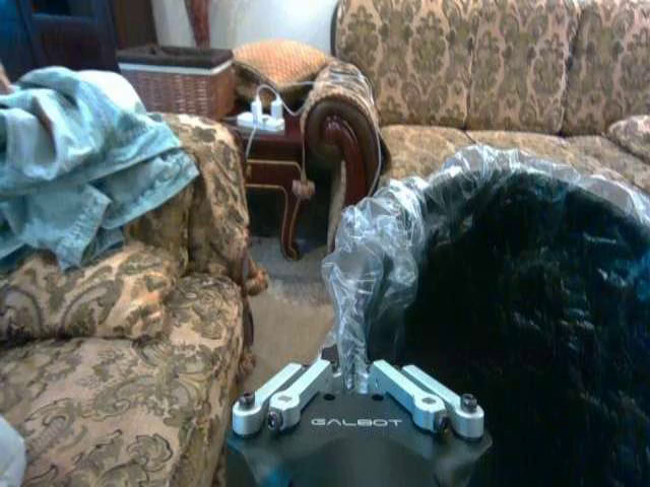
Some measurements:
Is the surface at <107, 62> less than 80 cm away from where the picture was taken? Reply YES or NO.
NO.
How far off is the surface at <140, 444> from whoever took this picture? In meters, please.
0.543 m.
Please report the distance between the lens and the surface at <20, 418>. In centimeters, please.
55.7 cm.
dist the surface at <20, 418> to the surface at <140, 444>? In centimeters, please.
21.1 cm.
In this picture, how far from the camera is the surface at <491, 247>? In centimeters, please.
25.0 cm.
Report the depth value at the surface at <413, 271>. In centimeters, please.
19.1 cm.
